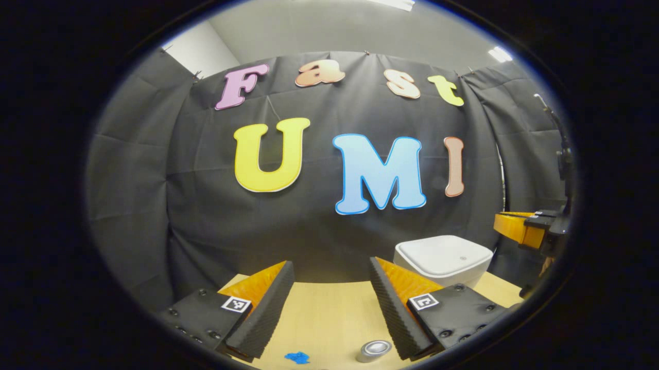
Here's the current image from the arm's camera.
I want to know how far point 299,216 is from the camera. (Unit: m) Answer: around 0.579m
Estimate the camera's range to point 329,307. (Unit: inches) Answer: around 17.5in
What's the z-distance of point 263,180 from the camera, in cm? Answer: around 58.0cm
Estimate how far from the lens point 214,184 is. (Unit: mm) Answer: around 576mm
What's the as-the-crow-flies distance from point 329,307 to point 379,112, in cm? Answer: around 87.4cm
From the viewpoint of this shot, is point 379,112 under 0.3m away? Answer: no
